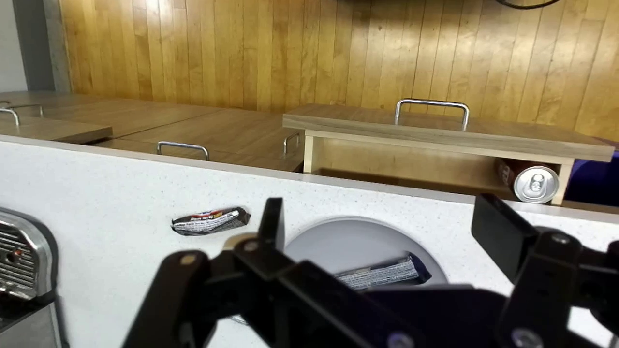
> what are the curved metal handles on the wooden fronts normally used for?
they're for pulling drawers or cabinets open.
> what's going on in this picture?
a black robot gripper is over a white speckled counter with a couple of wrapped snack bars and a grey plate on it, with wooden drawers and a can behind.
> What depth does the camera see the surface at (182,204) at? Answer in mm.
542 millimetres
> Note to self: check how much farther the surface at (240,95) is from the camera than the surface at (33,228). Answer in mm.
857 millimetres
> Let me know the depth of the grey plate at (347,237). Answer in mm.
496 millimetres
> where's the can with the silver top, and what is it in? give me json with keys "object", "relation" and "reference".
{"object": "can", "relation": "in", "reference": "open wooden drawer"}
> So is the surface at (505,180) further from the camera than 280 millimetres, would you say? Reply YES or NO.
YES
